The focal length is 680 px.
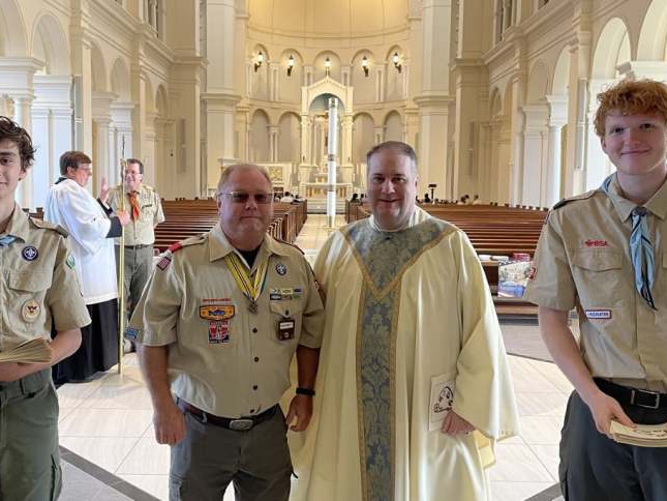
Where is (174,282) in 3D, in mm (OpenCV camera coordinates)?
(-534, 106, 2249)

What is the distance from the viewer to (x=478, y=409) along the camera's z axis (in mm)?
2345

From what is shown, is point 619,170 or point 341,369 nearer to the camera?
point 619,170

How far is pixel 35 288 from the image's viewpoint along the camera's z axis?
221 cm

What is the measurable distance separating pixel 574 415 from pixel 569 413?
0.17ft

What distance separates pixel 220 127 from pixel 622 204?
2700cm

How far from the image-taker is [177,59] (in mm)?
23850

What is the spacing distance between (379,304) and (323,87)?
3031 cm

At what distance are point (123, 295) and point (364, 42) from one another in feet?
106

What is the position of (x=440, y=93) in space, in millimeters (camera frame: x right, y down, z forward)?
(4275, -6303, 27455)

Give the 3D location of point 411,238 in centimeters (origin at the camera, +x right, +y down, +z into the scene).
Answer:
(29, -4, 252)

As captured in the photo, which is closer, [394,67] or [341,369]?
[341,369]

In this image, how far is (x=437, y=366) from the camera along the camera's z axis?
2.42 meters

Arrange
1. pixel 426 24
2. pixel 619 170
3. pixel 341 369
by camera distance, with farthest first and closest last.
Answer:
pixel 426 24 → pixel 341 369 → pixel 619 170

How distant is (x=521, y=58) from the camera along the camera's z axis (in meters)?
18.9

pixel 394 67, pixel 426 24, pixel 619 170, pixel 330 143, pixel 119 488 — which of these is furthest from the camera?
pixel 394 67

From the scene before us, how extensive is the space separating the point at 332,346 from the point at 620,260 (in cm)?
101

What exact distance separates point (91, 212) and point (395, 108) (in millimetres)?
29779

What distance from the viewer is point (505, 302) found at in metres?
8.41

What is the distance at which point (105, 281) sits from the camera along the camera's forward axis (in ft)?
18.2

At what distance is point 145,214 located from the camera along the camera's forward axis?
629 cm

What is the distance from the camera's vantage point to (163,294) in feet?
7.29
